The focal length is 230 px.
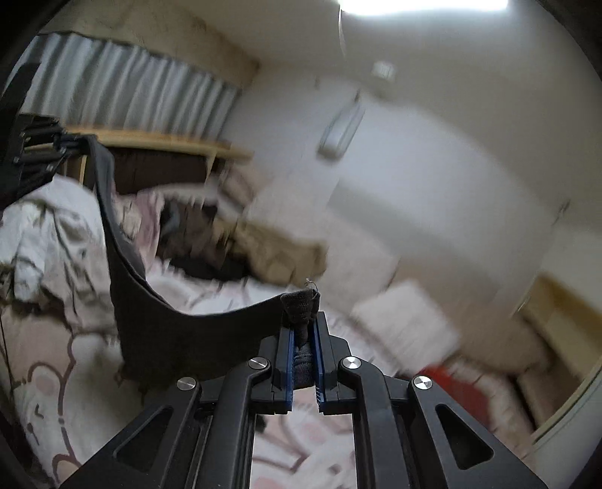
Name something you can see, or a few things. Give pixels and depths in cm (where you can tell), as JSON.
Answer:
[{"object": "white pillow", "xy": [406, 320], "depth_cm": 72.3}, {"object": "printed bedspread", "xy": [56, 361]}, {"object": "dark garment", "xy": [180, 331]}, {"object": "pleated curtain", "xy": [143, 90], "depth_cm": 65.3}]

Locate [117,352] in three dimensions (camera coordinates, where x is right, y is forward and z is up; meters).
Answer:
(-0.381, 0.333, -0.193)

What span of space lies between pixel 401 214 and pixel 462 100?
701 millimetres

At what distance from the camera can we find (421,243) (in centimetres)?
114.0

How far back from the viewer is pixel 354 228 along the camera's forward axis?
1018mm

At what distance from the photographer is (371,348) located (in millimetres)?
728

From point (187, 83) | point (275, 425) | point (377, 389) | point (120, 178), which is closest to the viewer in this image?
point (377, 389)

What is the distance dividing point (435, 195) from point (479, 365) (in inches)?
35.97

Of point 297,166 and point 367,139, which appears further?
point 297,166

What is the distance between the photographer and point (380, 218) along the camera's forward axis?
1.188m

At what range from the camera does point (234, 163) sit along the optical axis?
109.1 centimetres

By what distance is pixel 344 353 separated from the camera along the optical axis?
0.289 ft

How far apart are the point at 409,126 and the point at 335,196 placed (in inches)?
23.06

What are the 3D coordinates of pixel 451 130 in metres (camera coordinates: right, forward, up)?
(0.796, 0.913, 0.684)

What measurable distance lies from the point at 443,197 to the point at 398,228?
0.312 meters

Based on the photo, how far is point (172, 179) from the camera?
2.962 feet

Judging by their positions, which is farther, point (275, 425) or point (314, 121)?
point (314, 121)

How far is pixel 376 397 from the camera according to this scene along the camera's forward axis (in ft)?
0.198
